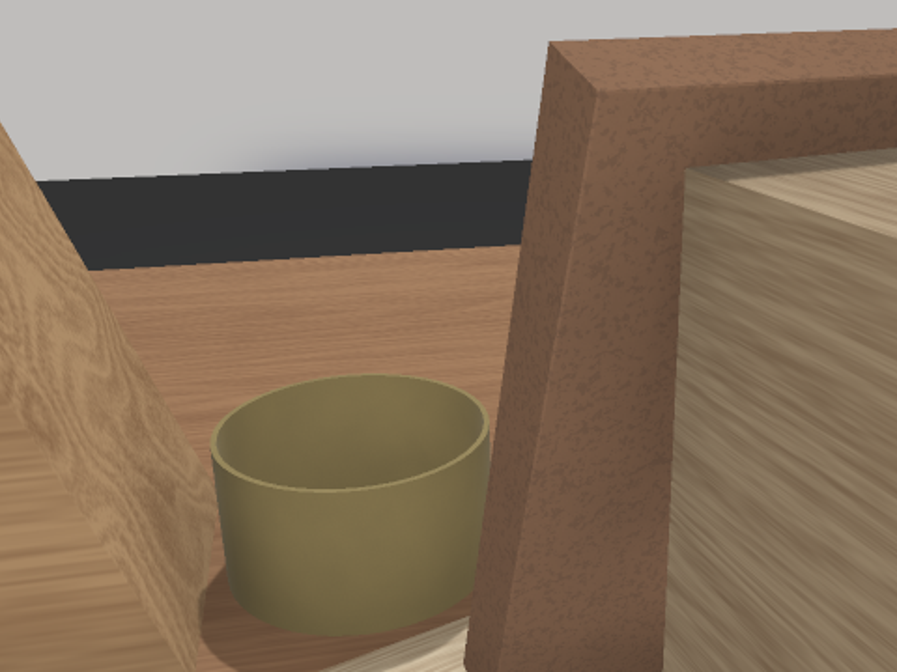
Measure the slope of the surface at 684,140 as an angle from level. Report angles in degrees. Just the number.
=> 71
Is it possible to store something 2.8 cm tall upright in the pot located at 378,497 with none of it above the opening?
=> yep
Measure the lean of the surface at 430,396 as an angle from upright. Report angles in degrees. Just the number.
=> 0
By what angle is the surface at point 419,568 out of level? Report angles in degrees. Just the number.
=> 90
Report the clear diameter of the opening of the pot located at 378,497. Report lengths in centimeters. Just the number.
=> 10.0
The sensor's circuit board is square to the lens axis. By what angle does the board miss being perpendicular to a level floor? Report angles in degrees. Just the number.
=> 20
